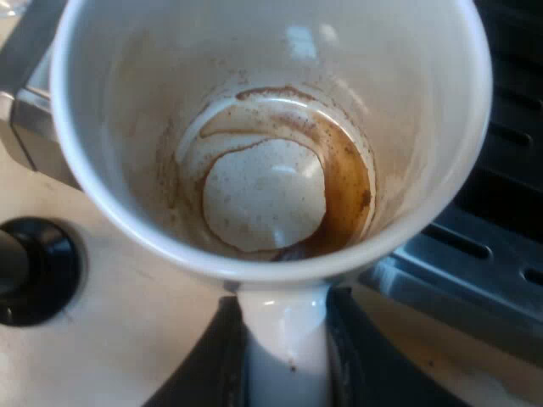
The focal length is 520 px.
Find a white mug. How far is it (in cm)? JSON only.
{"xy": [404, 65], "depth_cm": 12.3}
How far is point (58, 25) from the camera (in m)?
0.214
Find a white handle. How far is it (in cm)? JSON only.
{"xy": [285, 320], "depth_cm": 9.5}
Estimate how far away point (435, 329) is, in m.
0.199
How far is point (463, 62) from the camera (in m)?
0.099
